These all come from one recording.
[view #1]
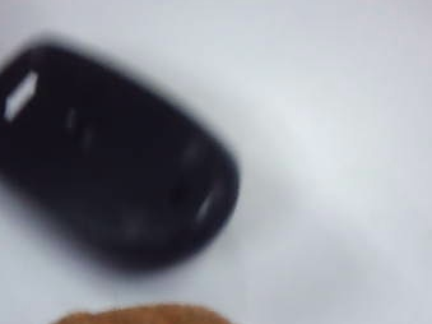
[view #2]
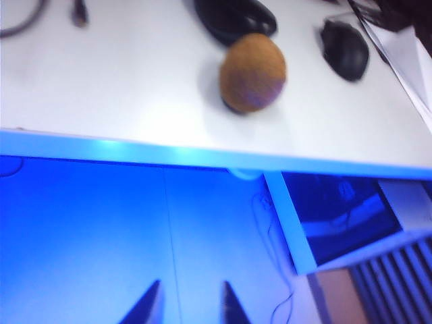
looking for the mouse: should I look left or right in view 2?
Right.
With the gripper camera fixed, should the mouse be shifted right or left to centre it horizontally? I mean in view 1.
Right.
